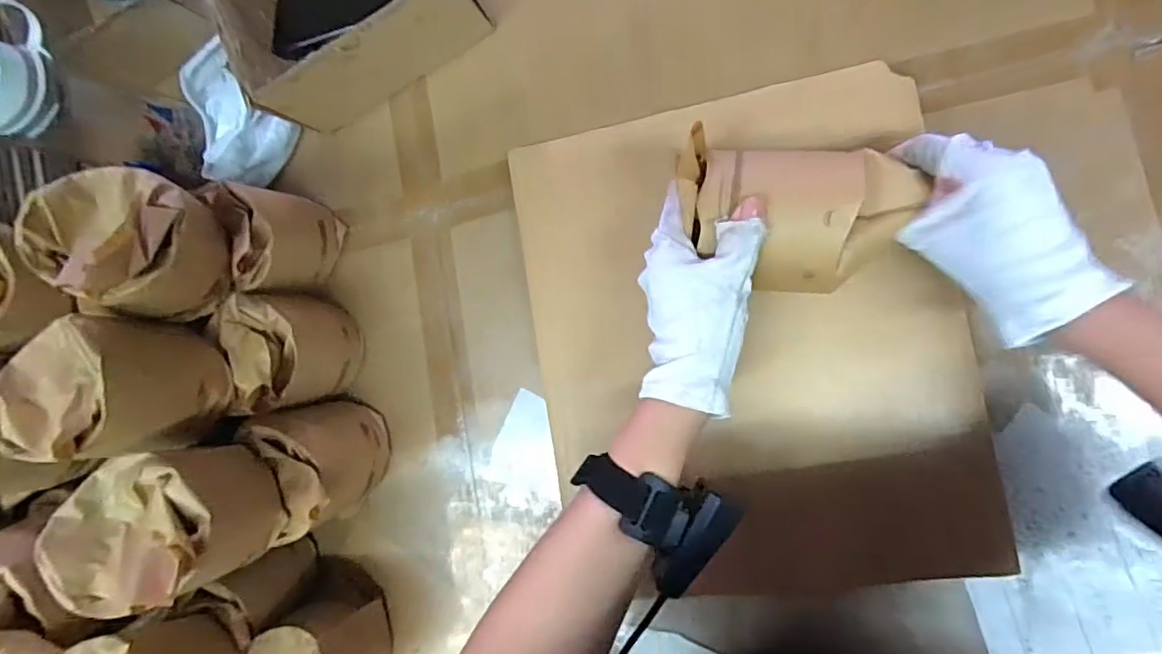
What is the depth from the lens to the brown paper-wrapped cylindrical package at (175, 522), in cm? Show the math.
Edge pixels: (44, 584), (268, 466)
Real span parallel to the image plane ≈ 16.4 cm
Apparent span = √((268 - 44)² + (584 - 466)²) = 253 px
Focal length ≈ 580 px
Distance from the camera = focal length · real span / apparent span = 580 · 16.4 / 253 = 37.6 cm
